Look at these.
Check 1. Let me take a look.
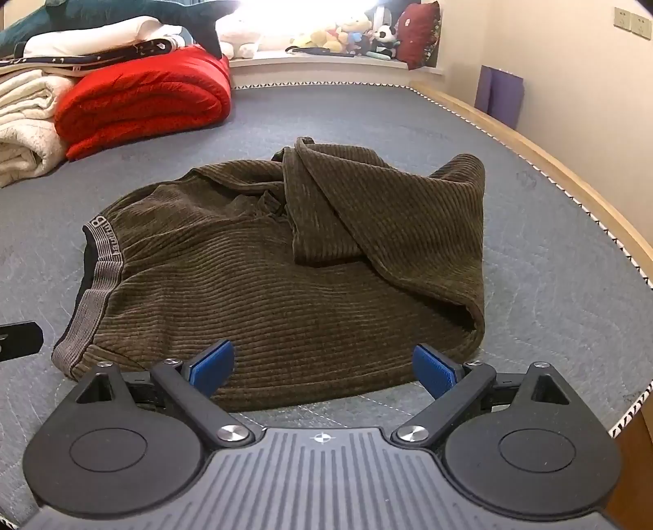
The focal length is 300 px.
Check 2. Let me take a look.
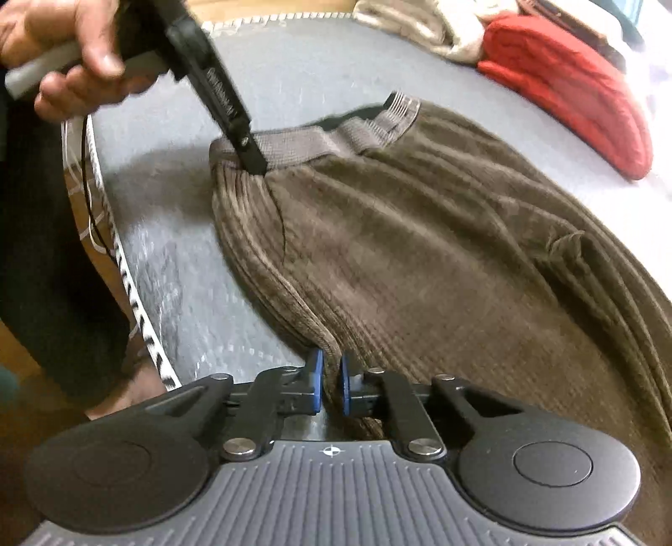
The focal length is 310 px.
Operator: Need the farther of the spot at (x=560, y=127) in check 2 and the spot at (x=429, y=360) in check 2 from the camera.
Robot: the spot at (x=560, y=127) in check 2
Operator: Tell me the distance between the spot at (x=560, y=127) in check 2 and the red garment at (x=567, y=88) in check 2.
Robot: 117 mm
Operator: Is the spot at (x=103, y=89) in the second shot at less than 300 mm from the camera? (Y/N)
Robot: Y
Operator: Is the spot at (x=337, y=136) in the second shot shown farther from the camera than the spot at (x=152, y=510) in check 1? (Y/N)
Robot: Y
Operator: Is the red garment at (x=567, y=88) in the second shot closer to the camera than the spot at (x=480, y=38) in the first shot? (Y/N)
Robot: Y
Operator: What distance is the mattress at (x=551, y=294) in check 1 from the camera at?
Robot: 320 mm
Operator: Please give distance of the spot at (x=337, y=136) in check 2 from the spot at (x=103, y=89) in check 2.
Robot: 227 mm
